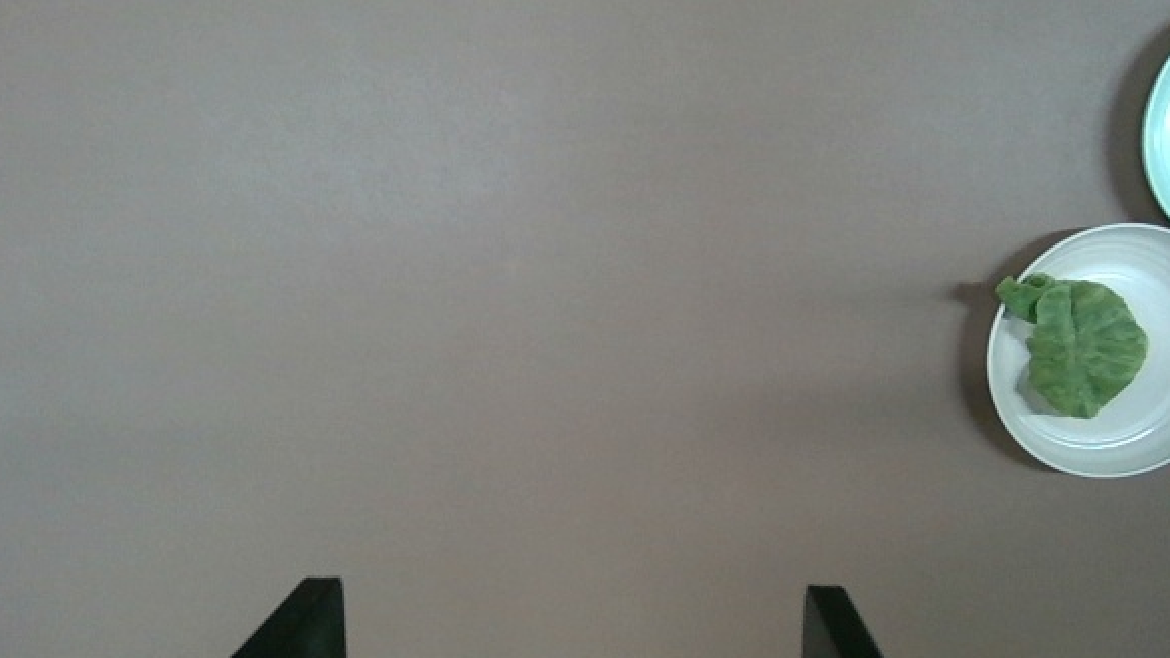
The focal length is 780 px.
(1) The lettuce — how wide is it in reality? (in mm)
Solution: 82 millimeters
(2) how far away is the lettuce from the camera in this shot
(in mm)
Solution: 601 millimeters
